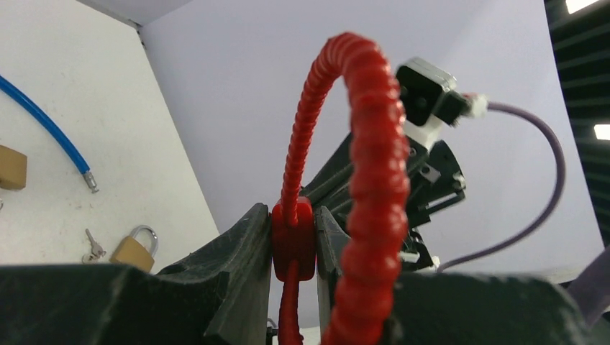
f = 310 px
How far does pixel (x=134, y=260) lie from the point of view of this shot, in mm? 488 mm
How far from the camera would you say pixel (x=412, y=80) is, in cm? 23.9 cm
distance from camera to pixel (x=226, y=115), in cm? 82.1 cm
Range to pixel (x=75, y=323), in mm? 31 mm
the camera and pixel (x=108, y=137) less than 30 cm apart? No
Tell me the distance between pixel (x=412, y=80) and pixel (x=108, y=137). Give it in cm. 53.1 cm
